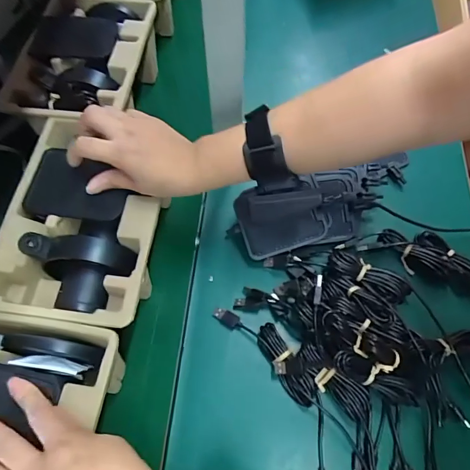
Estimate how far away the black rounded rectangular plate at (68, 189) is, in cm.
40.2
